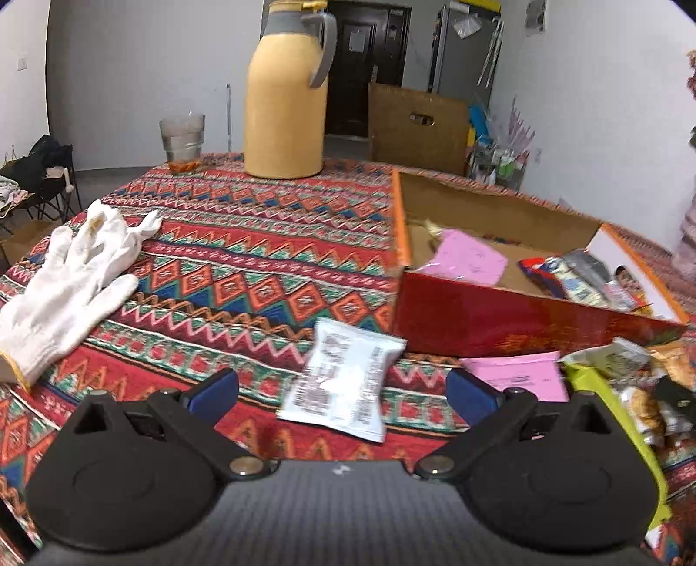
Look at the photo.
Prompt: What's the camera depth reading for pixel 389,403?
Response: 7.7 in

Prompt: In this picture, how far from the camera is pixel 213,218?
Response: 14.7 in

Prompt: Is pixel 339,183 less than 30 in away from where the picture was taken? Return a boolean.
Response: True

